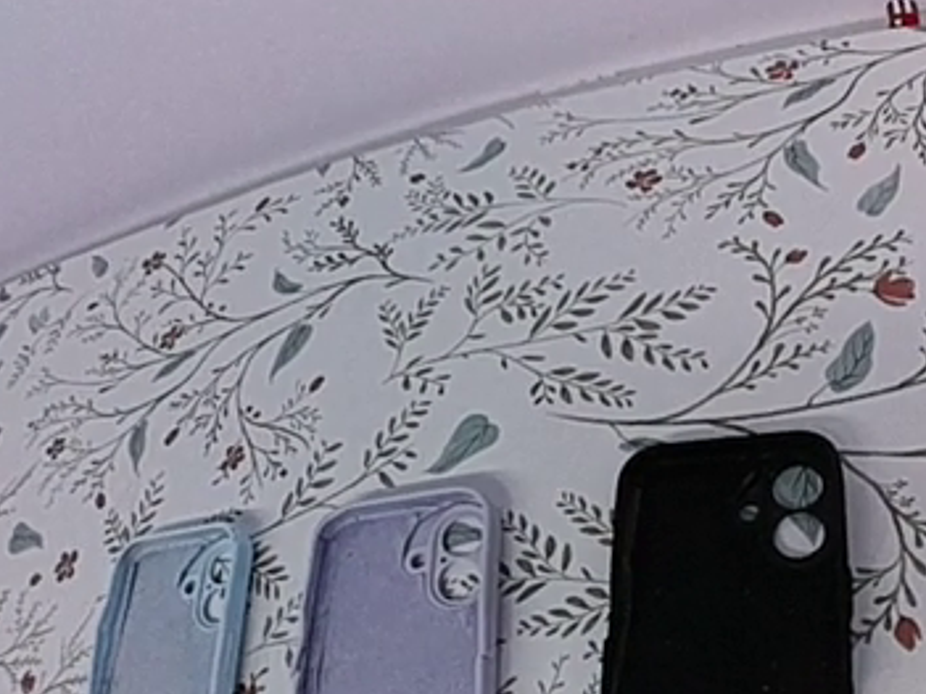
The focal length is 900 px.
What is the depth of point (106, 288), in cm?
49.0
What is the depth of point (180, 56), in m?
0.436
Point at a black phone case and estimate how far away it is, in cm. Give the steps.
Position in the image: (726, 674)
Edges: (602, 672), (850, 672)
Size in pixels = 850 - 602 = 248 px
Physical size ≈ 7.6 cm
Depth = focal length × physical size / size in pixels = 900 × 7.6 / 248 = 27.6 cm
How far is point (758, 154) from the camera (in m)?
0.379
